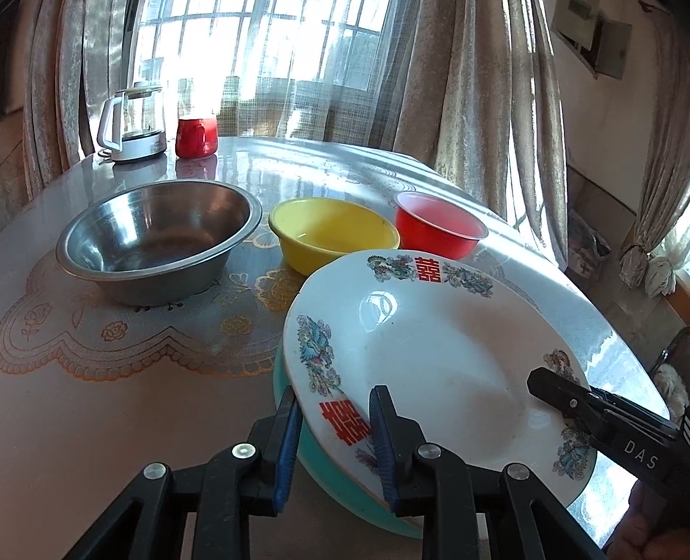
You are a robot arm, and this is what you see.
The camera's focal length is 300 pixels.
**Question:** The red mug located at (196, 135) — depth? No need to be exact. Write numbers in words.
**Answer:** forty-seven centimetres

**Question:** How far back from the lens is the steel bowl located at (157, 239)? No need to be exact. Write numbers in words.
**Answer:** twenty-five centimetres

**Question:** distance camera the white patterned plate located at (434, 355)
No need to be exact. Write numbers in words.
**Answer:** eighteen centimetres

